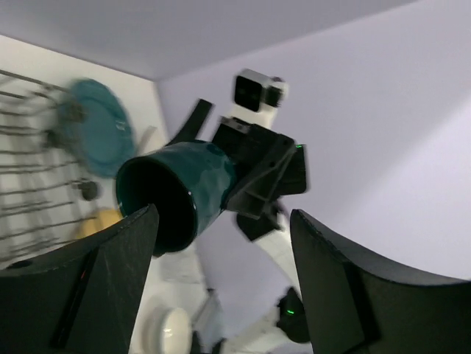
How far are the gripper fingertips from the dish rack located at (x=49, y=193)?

I estimate 421 millimeters.

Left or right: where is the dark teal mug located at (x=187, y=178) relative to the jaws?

Left, I think.

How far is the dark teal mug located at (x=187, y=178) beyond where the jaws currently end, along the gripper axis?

Approx. 61 millimeters.

